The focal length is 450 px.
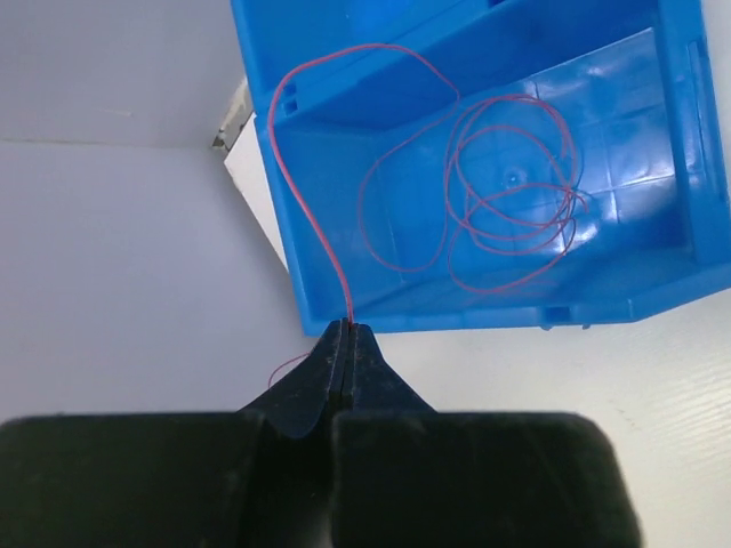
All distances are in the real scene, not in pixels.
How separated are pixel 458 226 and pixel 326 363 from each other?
25.4 cm

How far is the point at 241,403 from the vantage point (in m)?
0.39

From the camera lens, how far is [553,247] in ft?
0.97

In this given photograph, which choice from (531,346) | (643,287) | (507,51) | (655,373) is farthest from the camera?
(531,346)

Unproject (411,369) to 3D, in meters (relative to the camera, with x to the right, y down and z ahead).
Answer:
(0.038, 0.079, 0.398)

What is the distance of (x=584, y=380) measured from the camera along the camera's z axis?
306 mm

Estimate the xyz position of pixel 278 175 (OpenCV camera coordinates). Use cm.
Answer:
(-6.0, -6.9, 29.5)

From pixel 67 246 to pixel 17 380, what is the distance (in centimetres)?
12.1

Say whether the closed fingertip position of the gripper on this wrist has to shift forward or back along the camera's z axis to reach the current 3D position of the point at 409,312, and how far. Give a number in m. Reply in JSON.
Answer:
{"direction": "forward", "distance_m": 0.112}

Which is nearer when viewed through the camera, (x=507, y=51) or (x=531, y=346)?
(x=507, y=51)

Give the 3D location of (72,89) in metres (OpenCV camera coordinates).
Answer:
(-0.253, -0.163, 0.377)

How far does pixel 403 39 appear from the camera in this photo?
219 mm

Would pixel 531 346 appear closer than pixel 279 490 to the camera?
No

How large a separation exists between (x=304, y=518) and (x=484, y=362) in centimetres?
30.9

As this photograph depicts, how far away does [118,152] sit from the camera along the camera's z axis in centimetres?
45.4

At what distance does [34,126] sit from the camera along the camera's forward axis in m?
0.39

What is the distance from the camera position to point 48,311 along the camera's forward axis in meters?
0.33

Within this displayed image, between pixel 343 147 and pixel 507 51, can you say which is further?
pixel 343 147

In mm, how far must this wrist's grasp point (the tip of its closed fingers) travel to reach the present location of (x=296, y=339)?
322

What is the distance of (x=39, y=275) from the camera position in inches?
13.53

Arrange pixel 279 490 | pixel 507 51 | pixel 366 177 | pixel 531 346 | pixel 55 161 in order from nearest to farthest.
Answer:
pixel 279 490 → pixel 507 51 → pixel 531 346 → pixel 366 177 → pixel 55 161

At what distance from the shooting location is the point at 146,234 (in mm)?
422

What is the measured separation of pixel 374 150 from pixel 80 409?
290mm

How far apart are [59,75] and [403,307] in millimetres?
342

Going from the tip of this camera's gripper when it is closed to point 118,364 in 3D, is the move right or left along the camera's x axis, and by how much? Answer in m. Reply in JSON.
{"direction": "left", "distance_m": 0.189}

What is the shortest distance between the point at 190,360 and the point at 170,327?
0.03m

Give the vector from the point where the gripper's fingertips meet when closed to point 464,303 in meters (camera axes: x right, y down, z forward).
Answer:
(0.058, -0.004, 0.097)
